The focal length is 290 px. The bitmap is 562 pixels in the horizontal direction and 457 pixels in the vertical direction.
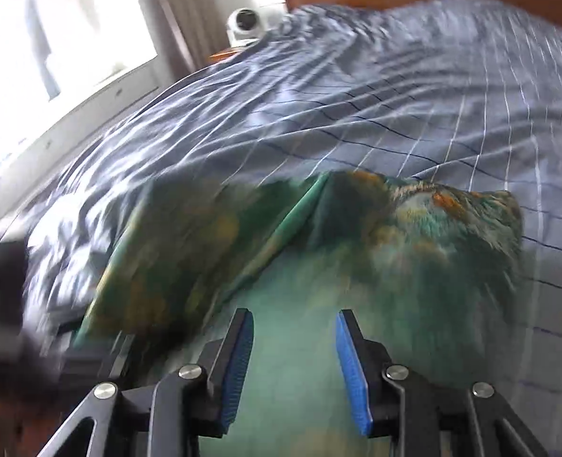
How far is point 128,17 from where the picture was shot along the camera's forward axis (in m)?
1.601

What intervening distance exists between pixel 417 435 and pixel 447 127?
45.6 cm

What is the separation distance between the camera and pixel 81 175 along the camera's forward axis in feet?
1.861

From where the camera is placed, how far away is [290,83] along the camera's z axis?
25.05 inches

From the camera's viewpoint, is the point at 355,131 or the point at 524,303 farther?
the point at 355,131

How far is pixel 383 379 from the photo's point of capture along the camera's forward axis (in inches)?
2.77

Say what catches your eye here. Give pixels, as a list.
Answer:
- bright window (37, 5)
- garment (417, 243)

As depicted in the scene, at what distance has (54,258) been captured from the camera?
37.4 centimetres

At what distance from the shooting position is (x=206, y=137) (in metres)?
0.499

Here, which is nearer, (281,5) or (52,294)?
(52,294)

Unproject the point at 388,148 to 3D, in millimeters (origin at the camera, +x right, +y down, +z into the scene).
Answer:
(142, -108, 365)

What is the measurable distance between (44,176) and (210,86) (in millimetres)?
1436

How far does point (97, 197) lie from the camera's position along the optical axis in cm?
45.5

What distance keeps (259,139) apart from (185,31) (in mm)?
1959

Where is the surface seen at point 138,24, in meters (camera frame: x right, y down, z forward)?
(-1.063, -1.519, 1.609)

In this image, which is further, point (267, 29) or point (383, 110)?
point (267, 29)

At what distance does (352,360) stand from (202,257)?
14.5 cm

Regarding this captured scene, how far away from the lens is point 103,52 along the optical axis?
6.127 ft
